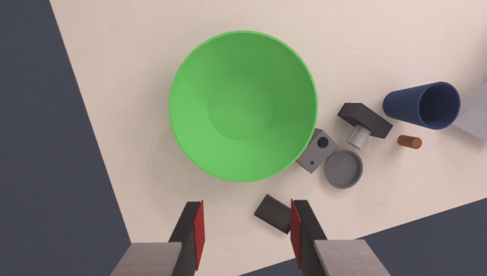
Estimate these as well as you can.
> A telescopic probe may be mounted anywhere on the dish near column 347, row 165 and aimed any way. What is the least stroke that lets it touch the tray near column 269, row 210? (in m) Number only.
0.085
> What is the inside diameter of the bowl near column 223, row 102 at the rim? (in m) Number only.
0.236
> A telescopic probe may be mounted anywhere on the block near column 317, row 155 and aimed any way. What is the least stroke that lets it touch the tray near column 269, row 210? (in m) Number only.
0.081
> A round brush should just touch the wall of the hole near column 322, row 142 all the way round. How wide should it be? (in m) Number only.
0.021
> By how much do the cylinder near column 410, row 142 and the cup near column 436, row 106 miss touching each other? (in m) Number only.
0.032
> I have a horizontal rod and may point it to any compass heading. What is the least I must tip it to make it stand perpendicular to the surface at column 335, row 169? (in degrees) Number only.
90
